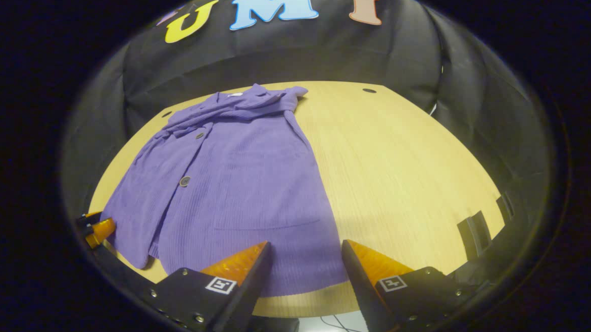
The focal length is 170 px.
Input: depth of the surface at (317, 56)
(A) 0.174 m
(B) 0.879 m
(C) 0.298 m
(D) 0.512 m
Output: (D) 0.512 m
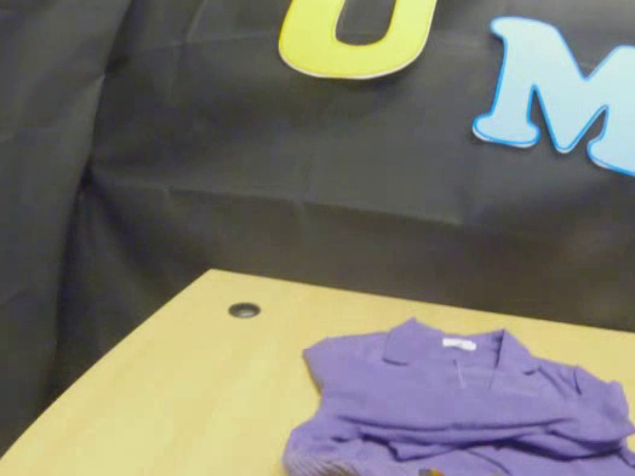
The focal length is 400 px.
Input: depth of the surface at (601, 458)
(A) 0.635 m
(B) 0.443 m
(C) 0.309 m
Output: (C) 0.309 m
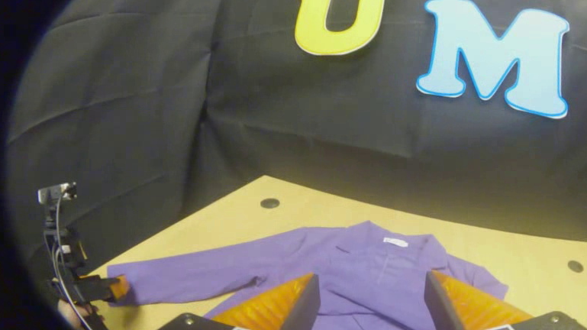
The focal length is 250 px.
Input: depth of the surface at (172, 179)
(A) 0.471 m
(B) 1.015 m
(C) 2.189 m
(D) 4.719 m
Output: (B) 1.015 m
